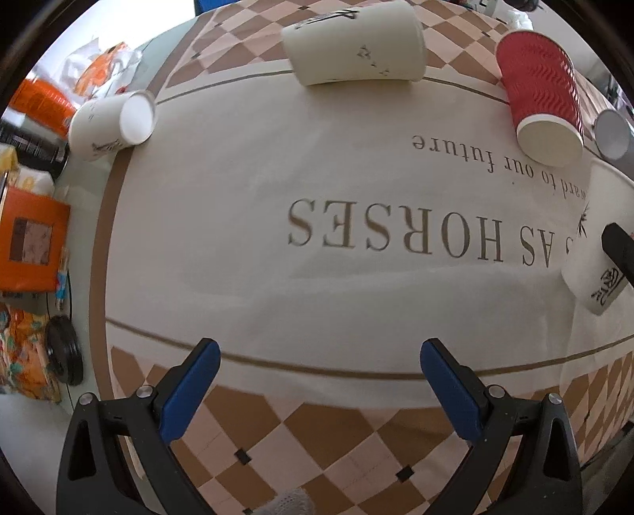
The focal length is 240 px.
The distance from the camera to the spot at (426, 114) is 0.14 m.
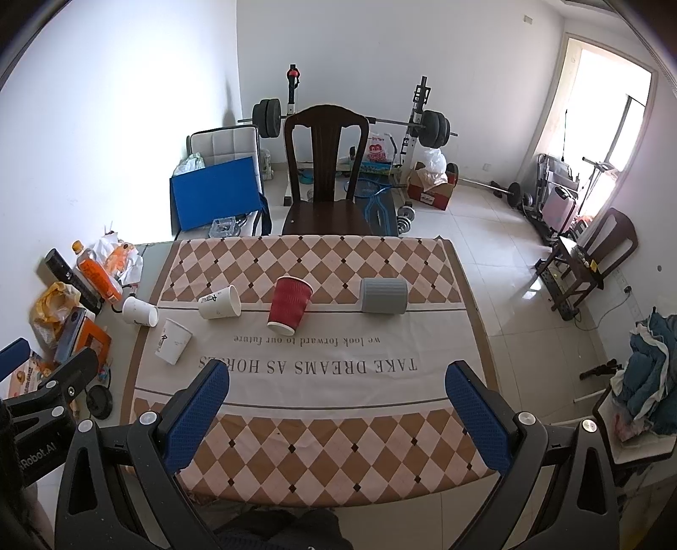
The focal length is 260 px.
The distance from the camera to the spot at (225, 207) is 1.20 m.
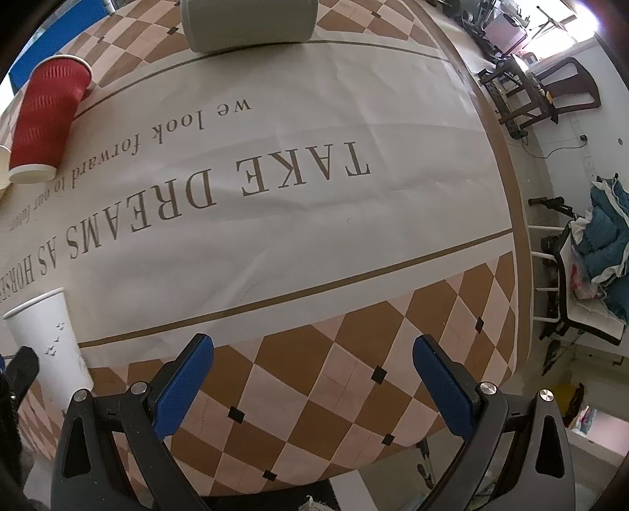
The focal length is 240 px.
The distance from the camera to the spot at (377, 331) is 0.18 m.
